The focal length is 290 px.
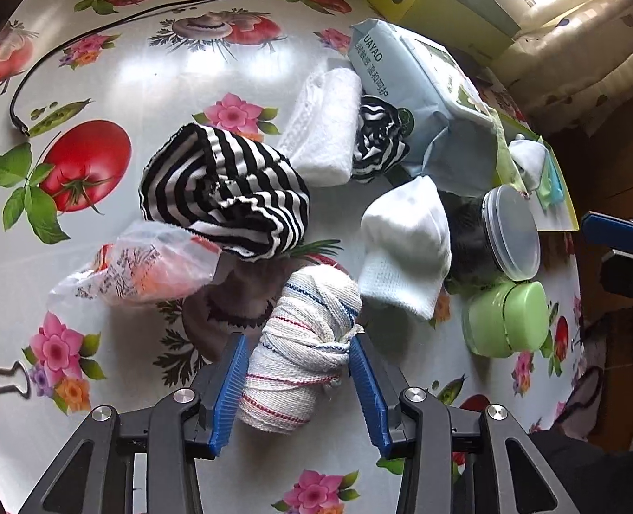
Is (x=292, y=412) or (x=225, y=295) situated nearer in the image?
(x=292, y=412)

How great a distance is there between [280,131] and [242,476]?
221 mm

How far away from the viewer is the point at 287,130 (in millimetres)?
171

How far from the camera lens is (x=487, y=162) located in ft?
0.658

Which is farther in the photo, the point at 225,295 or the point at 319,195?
the point at 319,195

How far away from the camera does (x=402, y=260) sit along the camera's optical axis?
0.501ft

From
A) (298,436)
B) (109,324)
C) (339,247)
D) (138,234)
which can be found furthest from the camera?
(339,247)

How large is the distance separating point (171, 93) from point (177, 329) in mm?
159

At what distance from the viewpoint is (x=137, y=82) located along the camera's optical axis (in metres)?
0.150

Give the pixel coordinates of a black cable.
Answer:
[36,67]

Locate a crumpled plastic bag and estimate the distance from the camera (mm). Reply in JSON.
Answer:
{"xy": [144, 267], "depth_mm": 93}

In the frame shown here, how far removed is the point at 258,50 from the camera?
0.195m

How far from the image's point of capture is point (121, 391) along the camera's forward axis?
0.112 meters

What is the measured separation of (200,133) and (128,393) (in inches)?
5.52

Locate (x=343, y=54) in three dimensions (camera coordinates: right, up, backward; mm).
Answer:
(31, 203, -232)

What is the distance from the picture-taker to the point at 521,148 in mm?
247

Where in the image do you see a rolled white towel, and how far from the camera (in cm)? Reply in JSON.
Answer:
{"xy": [325, 128], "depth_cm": 16.0}

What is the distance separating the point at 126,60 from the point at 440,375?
349mm

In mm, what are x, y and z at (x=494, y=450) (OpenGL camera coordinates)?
(47, -49, -50)

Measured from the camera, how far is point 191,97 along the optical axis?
16.3cm
